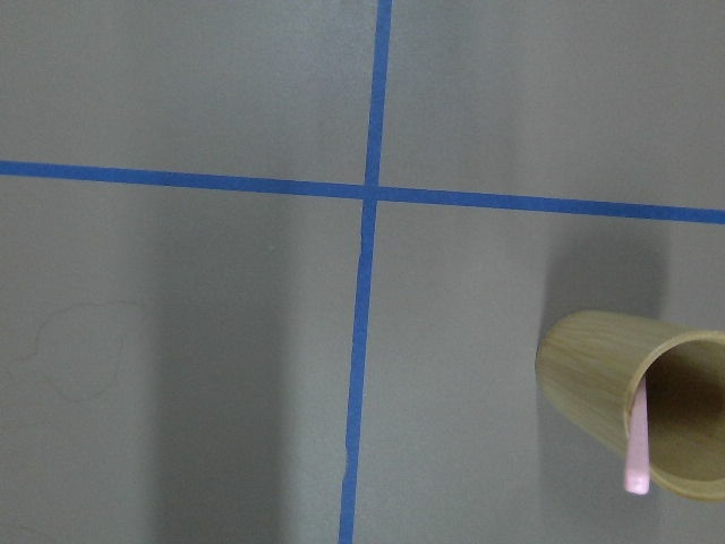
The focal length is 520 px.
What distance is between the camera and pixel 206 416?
0.37 meters

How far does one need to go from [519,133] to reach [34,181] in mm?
341

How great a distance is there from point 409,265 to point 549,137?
13.4 centimetres

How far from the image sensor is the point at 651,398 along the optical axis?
34.7 cm

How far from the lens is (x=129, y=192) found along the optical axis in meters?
0.37

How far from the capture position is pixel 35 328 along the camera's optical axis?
36.5 centimetres

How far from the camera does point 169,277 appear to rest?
366 mm

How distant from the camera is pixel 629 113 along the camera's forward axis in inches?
14.61

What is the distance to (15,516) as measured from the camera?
364mm

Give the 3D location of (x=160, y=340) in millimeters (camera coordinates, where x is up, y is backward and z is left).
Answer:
(-49, -366, 142)

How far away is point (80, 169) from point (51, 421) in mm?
177

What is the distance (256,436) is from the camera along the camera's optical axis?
367mm

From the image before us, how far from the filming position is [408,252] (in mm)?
369

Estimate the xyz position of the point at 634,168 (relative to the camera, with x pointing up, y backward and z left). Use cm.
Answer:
(7.2, -37.1, -19.2)

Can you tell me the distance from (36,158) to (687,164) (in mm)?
458

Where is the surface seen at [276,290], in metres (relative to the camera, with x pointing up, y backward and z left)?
(-0.014, -0.367, 0.061)

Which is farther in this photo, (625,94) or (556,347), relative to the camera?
(625,94)

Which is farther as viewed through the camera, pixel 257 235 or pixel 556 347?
pixel 257 235

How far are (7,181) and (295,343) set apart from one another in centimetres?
23.0

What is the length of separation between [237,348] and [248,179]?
0.389 ft
